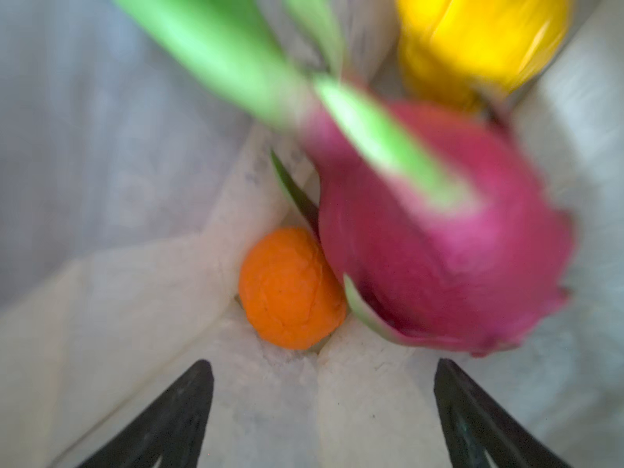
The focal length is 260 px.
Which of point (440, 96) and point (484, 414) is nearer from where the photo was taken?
point (484, 414)

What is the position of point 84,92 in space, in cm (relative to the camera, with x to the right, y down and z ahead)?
(-6.0, -3.5, 7.0)

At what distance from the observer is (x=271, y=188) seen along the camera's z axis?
6.02 inches

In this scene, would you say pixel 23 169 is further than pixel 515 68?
No

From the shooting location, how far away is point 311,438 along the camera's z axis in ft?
0.530

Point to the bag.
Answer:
(86, 324)

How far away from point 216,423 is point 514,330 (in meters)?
0.143

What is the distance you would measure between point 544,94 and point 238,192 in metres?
0.165

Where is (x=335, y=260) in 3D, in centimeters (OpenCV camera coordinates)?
(1.0, 1.0, 11.4)

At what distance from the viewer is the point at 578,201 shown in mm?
116

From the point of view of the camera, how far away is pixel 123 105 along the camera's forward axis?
8.1cm

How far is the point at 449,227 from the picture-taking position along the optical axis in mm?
75

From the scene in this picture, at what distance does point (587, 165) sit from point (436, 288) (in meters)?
0.102

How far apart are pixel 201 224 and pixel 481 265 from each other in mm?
120

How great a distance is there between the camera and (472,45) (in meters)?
0.096

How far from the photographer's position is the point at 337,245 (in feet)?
0.355

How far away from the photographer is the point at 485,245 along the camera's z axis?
0.075 m
